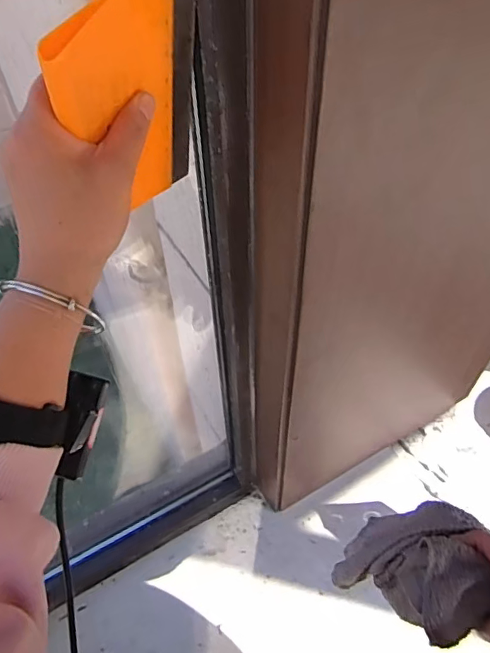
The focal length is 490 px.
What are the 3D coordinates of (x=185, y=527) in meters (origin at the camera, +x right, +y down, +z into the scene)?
(-0.104, 0.353, 0.870)

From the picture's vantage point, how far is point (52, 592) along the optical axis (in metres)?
0.79

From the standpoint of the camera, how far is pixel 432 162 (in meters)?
0.41

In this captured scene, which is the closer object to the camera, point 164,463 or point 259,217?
point 259,217

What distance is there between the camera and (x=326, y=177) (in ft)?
1.18

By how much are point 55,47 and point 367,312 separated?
1.329 feet

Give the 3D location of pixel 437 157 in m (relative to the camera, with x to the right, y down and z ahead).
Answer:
(0.160, -0.141, 0.413)

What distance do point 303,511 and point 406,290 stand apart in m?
0.50

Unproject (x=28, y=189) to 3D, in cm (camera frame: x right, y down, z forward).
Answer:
(-11.5, -7.3, 26.4)

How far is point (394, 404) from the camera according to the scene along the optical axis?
0.99 meters

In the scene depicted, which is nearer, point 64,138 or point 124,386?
point 64,138

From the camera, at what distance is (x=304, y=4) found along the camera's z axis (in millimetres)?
279

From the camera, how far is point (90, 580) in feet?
2.64

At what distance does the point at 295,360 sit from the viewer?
52.7 cm

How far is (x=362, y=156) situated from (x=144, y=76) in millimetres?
163

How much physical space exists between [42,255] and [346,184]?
0.23 m

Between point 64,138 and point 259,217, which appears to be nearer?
point 64,138

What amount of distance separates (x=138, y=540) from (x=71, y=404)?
0.63 meters

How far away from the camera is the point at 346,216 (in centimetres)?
40.6

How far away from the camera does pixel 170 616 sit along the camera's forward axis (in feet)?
2.58

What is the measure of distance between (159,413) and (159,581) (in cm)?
30.1

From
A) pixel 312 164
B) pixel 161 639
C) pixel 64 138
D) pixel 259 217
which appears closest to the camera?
pixel 64 138

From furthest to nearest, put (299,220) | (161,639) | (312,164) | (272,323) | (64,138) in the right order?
(161,639), (272,323), (299,220), (312,164), (64,138)
